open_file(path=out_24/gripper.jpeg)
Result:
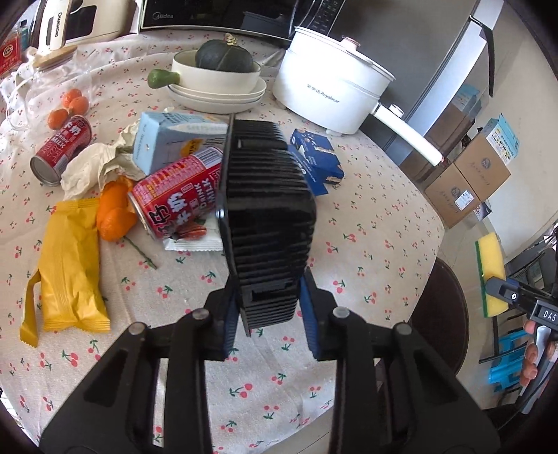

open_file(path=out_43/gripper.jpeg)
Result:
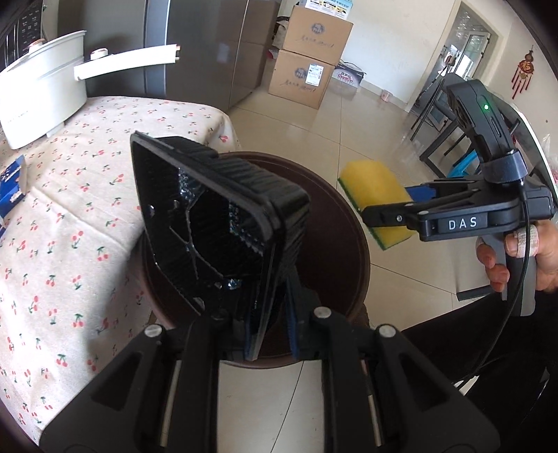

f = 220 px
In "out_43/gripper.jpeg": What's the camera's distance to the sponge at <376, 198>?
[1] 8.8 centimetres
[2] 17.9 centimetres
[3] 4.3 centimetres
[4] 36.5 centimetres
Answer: [2] 17.9 centimetres
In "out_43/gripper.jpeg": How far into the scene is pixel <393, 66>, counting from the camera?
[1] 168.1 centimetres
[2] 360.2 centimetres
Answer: [1] 168.1 centimetres
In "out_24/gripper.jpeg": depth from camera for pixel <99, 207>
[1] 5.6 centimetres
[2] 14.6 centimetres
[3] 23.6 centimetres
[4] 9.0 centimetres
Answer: [2] 14.6 centimetres
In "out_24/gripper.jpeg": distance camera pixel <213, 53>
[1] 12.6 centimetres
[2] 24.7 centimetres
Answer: [2] 24.7 centimetres
